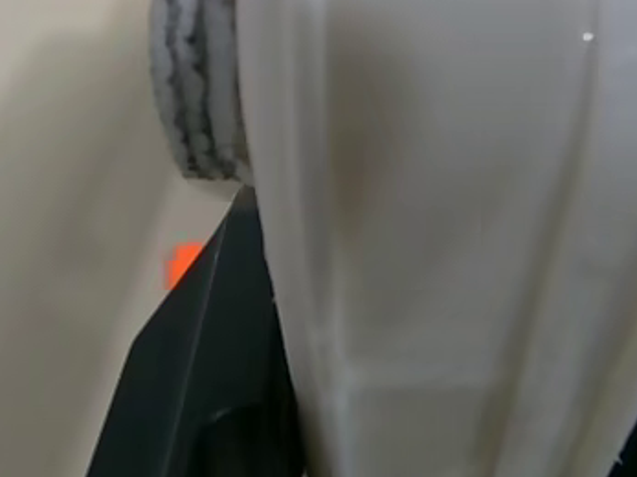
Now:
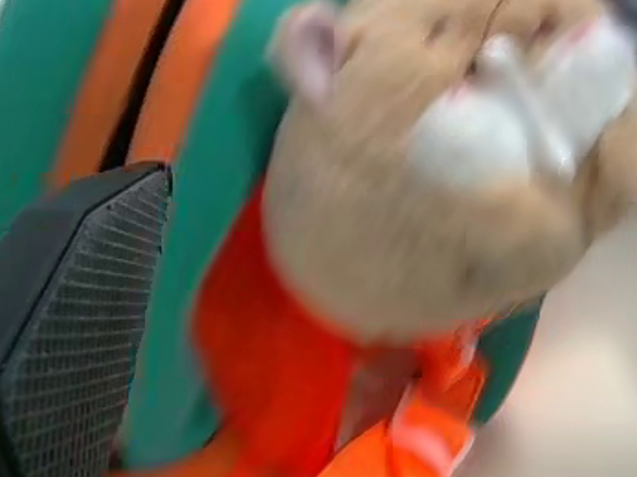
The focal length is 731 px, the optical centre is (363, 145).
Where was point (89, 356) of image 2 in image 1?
on the gripper
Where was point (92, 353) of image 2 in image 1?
on the gripper
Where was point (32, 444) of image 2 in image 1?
on the gripper
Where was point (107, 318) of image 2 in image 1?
on the gripper
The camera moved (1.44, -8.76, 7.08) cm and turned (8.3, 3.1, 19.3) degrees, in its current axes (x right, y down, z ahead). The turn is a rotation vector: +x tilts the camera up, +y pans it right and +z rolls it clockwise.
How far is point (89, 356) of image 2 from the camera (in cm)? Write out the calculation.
In image 1: it moves with the camera, so can't triangulate
Depth ~ 7.3 cm
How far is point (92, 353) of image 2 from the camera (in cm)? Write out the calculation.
In image 1: it moves with the camera, so can't triangulate
Depth ~ 7.4 cm
